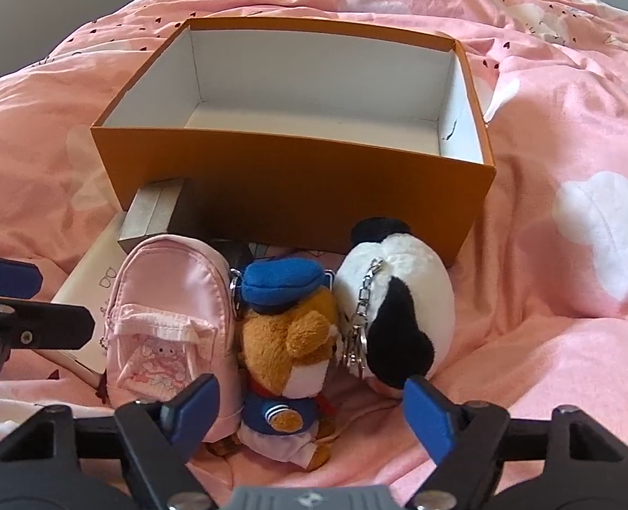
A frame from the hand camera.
Input: Estimate, in the real 3D scene, the distance from the spot at pixel 602,309 to the spot at pixel 598,282. Roughly is fine.
Output: Roughly 2 cm
Input: From where the camera is, is the spot at pixel 49,92 the more distant one compared to the spot at pixel 348,457?
Output: Yes
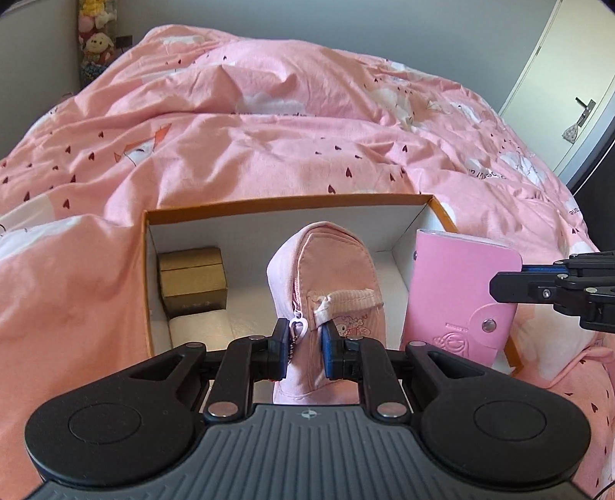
Input: Estimate, in the real 3D scene, the distance from the spot at pixel 226,374 to the spot at pixel 307,376. Roughly is fine.
Output: Roughly 7 cm
Input: From where the camera is, is the spot at pixel 284,87 the more distant one compared to the spot at pixel 313,21?
Output: No
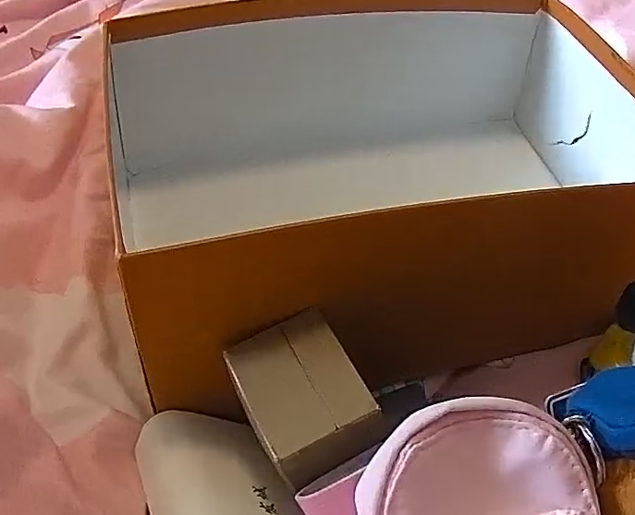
Input: Estimate, in the real 3D scene, the distance from the spot at pixel 517,256 to the spot at pixel 44,245. Roughly is fine.
Output: Roughly 27 cm
Input: From where the camera is, is the spot at pixel 421,317 the more distant one compared to the spot at pixel 318,254?
Output: Yes
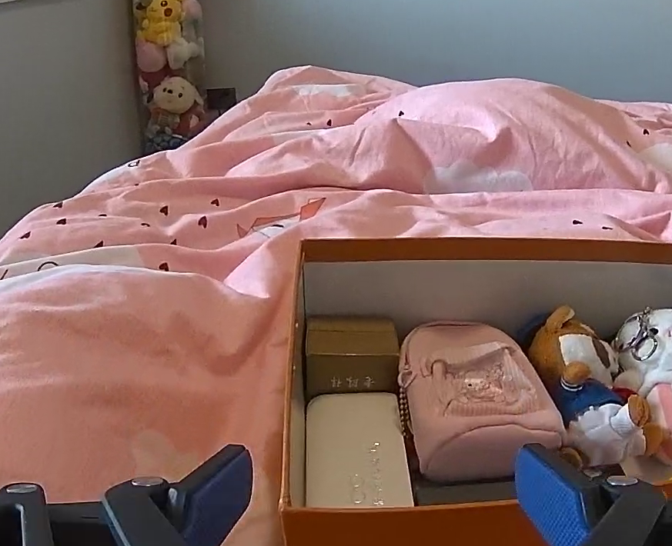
Input: Estimate, in the real 3D scene, the distance from the spot at pixel 365,163 to the spot at pixel 331,26. Roughly is fine.
Output: Roughly 151 cm
Input: From where the camera is, is the spot at pixel 646,231 the more distant one compared to the spot at pixel 311,367?
Output: Yes
